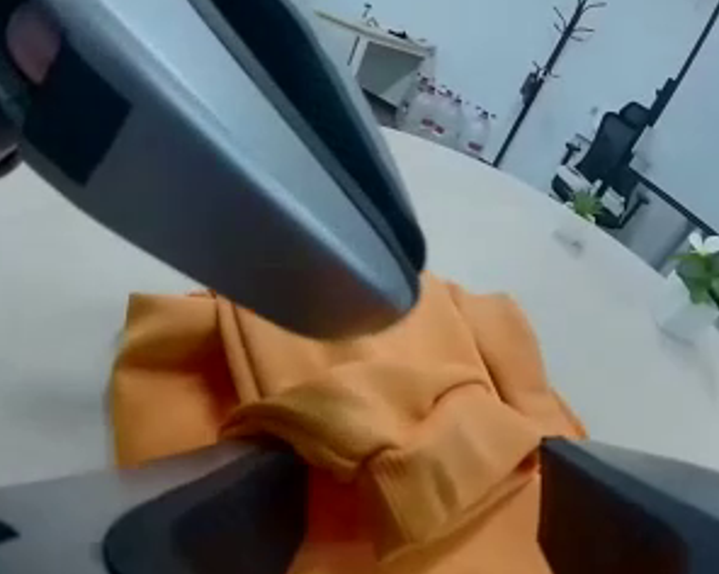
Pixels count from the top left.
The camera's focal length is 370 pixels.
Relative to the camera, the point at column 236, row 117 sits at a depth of 2.5 in.
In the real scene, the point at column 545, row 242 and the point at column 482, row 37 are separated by 121.4 in, point to point.
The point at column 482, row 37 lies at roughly 103.1 in from the camera.
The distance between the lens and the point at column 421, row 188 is 18.4 in.
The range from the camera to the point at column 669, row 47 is 67.4 in.
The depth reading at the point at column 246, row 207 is 2.6 in.
